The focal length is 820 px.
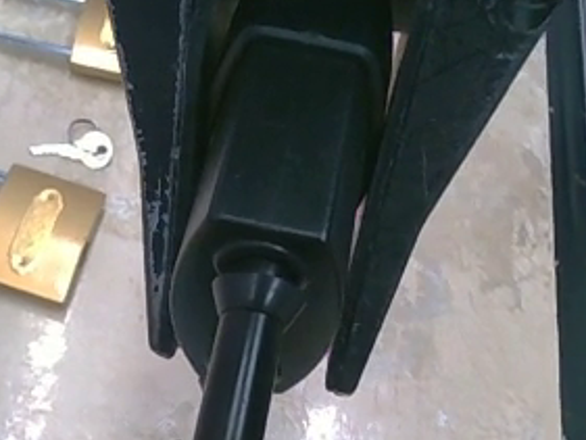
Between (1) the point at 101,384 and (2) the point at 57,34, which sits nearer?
(1) the point at 101,384

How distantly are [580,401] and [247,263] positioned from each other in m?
0.394

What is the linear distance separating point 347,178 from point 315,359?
2.9cm

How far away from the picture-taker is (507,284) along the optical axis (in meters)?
0.480

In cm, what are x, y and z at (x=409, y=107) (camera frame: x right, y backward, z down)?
(1.8, -12.7, -1.7)

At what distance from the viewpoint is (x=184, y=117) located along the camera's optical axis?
13.0cm

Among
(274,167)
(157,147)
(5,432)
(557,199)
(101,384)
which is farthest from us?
(557,199)

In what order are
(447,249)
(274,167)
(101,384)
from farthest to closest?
(447,249) > (101,384) > (274,167)

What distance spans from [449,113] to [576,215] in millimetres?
424

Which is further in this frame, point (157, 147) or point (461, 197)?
point (461, 197)

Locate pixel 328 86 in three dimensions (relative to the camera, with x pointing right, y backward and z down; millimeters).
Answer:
(5, -122, -19)

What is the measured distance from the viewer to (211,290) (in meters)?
0.118

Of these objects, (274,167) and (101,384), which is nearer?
(274,167)

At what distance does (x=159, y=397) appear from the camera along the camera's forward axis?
0.390 metres

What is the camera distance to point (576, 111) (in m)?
0.568

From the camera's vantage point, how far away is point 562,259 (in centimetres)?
50.2

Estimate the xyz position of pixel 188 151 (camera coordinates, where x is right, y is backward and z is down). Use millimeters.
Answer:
(-17, -133, -11)

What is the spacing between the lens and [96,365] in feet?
1.277

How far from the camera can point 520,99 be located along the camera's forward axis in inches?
21.97

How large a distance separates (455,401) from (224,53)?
0.339m

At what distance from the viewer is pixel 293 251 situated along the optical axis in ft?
0.366

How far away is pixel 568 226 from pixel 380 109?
416 millimetres

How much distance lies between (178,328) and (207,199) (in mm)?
24
